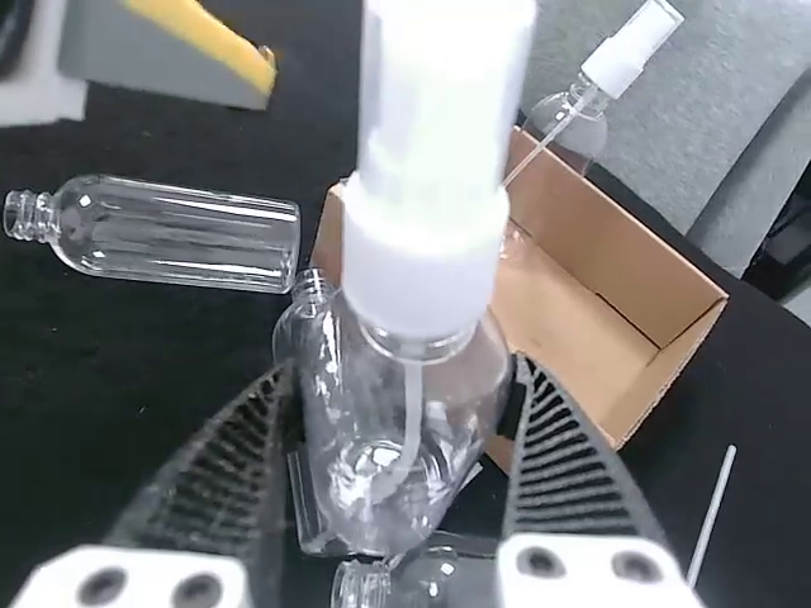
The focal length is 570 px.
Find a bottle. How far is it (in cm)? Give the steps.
Position in the image: (110, 227)
Edge pixels: (146, 281), (155, 184)
Apparent size = √((155 − 146)² + (281 − 184)²) = 97 px
Actual size ≈ 4.1 cm
Distance = focal length × actual size ÷ apparent size = 570 × 4.1 ÷ 97 = 24.1 cm
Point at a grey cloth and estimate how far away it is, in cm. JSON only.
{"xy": [711, 142], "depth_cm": 44.0}
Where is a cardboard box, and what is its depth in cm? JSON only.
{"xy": [596, 298], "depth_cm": 34.7}
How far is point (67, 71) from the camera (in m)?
0.11
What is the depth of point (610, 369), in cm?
31.2
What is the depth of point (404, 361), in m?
0.11
